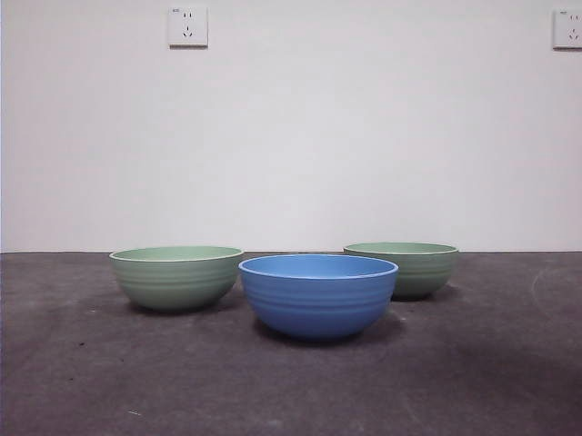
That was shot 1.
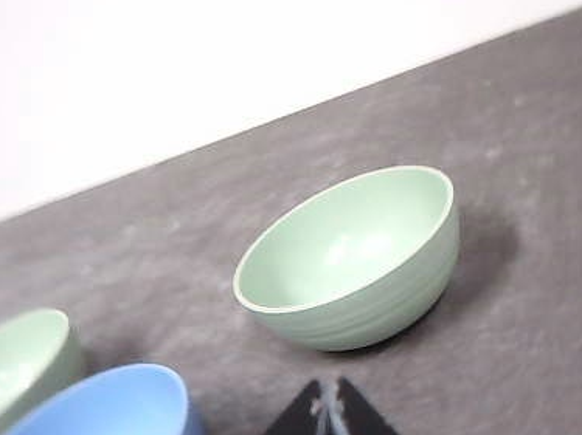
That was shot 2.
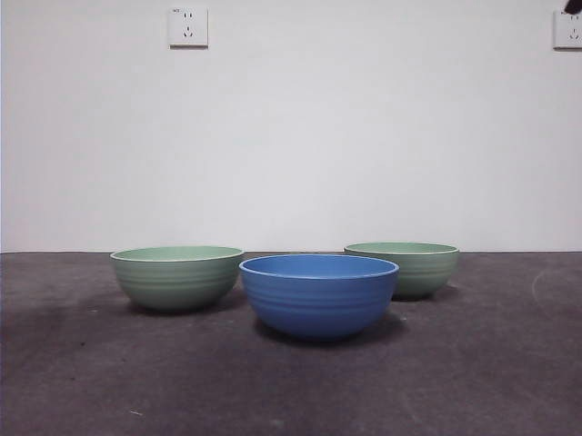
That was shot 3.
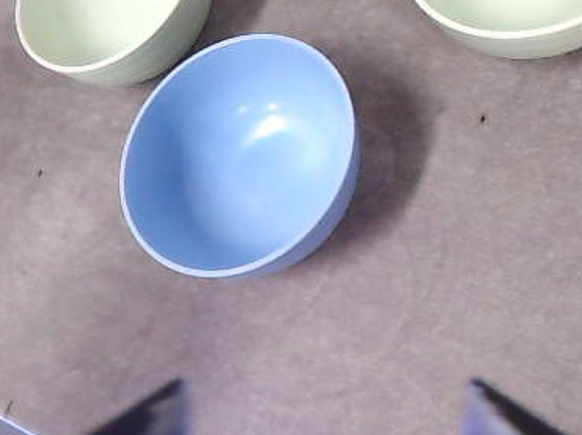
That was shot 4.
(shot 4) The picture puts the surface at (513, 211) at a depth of 35.1 cm.
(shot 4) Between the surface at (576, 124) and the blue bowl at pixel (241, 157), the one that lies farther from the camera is the blue bowl at pixel (241, 157).
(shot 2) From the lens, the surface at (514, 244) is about 40.2 cm away.
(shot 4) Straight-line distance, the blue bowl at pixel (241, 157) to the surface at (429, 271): 13.8 cm.
